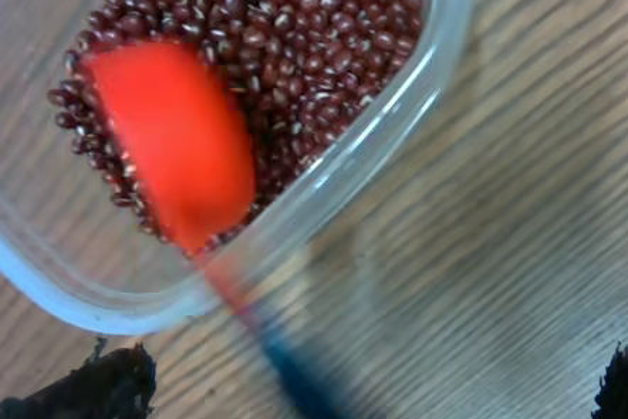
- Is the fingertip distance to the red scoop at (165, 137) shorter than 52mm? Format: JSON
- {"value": false}
